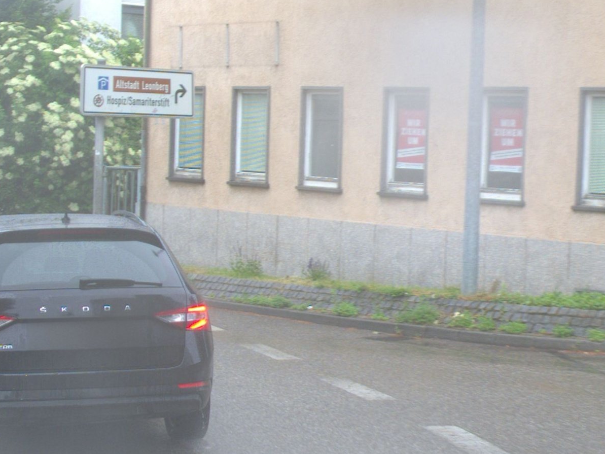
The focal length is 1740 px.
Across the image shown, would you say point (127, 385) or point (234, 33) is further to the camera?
point (234, 33)

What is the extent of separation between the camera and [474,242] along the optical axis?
2359 cm

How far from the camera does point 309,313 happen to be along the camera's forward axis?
20334 mm

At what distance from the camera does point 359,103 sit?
29.2m

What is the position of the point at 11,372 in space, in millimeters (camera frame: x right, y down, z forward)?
(-1599, 792, 9547)

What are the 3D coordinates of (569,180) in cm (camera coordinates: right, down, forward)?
(342, -60, 2219)

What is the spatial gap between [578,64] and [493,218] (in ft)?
11.6

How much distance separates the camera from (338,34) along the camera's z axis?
25666 millimetres

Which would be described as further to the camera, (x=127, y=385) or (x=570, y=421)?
(x=570, y=421)

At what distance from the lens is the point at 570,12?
22.2m

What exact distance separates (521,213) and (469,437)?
11601 millimetres

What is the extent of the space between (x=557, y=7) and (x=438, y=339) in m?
5.84

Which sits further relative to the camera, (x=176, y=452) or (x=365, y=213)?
(x=365, y=213)

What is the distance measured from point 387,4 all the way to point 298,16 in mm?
2050

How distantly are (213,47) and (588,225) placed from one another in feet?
27.2

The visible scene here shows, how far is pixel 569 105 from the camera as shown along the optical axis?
22194 millimetres

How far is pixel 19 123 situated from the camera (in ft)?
125

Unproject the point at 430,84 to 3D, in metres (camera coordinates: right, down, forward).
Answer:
(1.78, -1.97, 24.17)

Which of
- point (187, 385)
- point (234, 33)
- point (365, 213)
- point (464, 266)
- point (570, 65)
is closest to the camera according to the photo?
point (187, 385)

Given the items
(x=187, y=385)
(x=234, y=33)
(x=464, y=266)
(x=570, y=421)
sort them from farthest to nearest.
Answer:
(x=234, y=33), (x=464, y=266), (x=570, y=421), (x=187, y=385)

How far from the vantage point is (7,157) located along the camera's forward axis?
1464 inches

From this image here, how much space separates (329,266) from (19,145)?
627 inches

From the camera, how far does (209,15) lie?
27.4m
